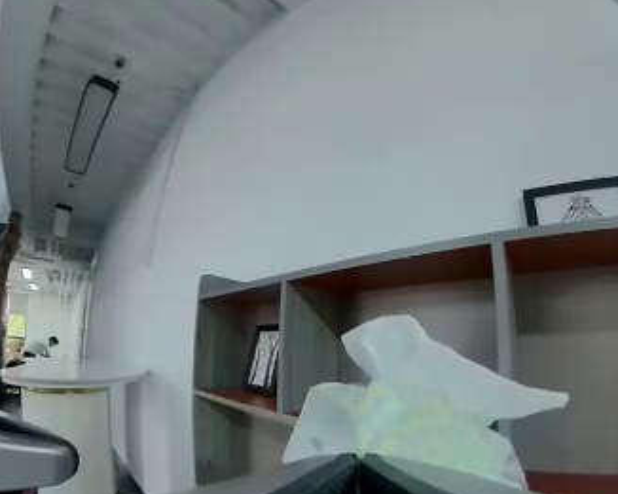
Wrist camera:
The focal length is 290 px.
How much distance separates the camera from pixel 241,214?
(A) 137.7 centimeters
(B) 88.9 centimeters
B
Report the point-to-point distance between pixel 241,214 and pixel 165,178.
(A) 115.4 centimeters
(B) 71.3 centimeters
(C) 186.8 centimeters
A
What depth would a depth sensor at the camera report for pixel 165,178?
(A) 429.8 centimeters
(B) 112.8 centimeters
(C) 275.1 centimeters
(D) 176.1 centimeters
D
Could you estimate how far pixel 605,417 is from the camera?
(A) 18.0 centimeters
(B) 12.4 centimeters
A
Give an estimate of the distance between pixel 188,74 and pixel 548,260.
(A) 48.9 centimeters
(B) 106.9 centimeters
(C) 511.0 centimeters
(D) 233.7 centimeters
D
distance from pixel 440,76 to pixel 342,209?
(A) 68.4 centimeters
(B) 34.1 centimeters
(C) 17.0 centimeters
B
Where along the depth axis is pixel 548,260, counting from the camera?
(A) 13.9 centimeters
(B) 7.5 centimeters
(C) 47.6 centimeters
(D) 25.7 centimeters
D
